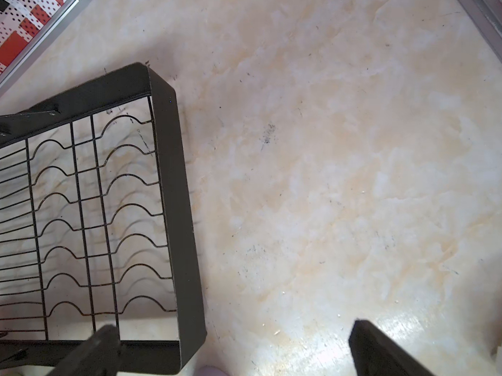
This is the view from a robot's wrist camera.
Please report the left/right offset of the dish rack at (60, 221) from the gripper. Answer in inches. Reply in plain English. Lining my fingers up with the dish rack takes a sideways move of 10.0 inches to the left.
How far ahead along the tool axis is the dish rack from the TCP in inches? Reply in plain English. The forward distance from the fingertips along the tool axis to the dish rack is 9.3 inches.
